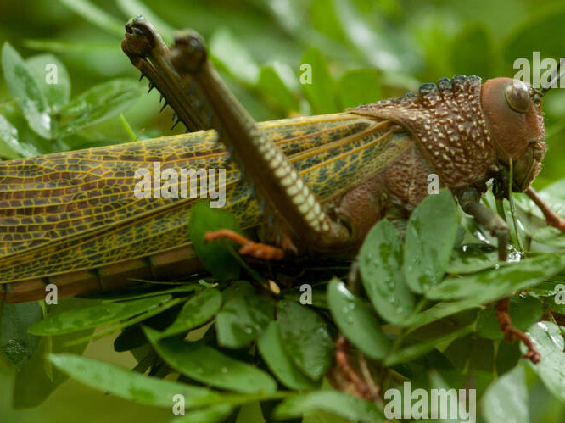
The camera sees point (79, 255) at a depth of 162 mm.
The camera sees the green leaf seen at (131, 383) at a depth of 131 mm.
The camera sees the grasshopper seen at (142, 231) at a depth of 162 mm.
